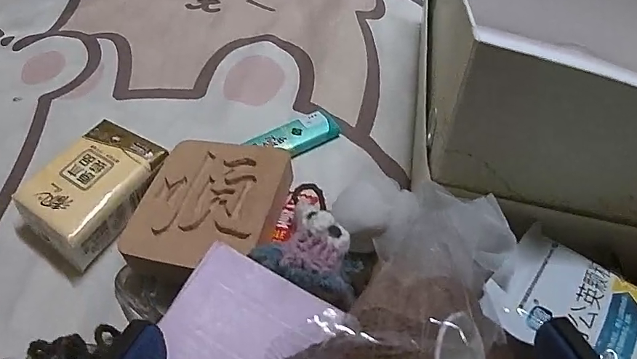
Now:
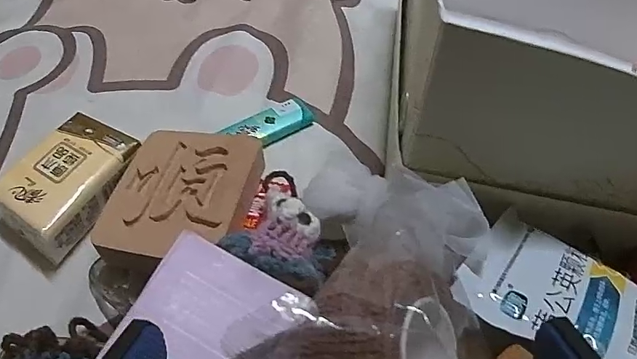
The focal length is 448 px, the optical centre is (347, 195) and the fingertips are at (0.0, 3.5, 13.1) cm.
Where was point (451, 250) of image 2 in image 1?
[479, 265]
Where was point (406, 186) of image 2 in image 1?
[437, 202]
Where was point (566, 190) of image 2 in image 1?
[590, 206]
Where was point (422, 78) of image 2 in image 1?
[453, 95]
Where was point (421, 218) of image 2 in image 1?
[452, 234]
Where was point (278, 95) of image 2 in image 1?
[305, 107]
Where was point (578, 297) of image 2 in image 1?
[601, 312]
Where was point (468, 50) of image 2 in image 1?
[499, 69]
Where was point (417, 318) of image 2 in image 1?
[451, 332]
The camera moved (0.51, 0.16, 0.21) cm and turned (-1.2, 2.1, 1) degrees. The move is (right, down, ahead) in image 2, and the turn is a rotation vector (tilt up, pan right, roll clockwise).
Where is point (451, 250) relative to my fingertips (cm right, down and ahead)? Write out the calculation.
In image 1: (479, 265)
Lens distortion: too large to triangulate
Depth by eye ≈ 15.1 cm
Right of the camera = (x - centre x) * depth / focal length = (451 - 347) * 15.1 / 448 = 3.5 cm
Down from the camera = (y - centre y) * depth / focal length = (250 - 195) * 15.1 / 448 = 1.9 cm
From the fingertips = (right, down, depth) - fingertips = (3.5, 1.9, 15.1) - (0.0, 3.5, 13.1) = (3.5, -1.6, 2.0) cm
Between the fingers? no
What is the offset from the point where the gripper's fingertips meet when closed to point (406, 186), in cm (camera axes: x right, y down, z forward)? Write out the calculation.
In image 1: (437, 202)
Lens distortion: small
Without the rotation = (437, 202) rotated by (1.2, -2.1, -1) degrees = (420, 191)
Shift in x = 420 - 406 = 14 px
Pixels from centre = 420 - 347 = 73 px
Depth = (focal length * move right - pixels from centre * move ahead) / shift = (448 * 0.51 - 73 * 0.21) / 14 = (228.48 - 15.33) / 14 = 213.15 / 14 = 15.2 cm
Right of the camera = (x - centre x) * depth / focal length = (406 - 347) * 15.2 / 448 = 2.0 cm
Down from the camera = (y - centre y) * depth / focal length = (186 - 195) * 15.2 / 448 = -0.3 cm
From the fingertips = (right, down, depth) - fingertips = (2.0, -0.3, 15.2) - (0.0, 3.5, 13.1) = (2.0, -3.8, 2.1) cm
Between the fingers? no
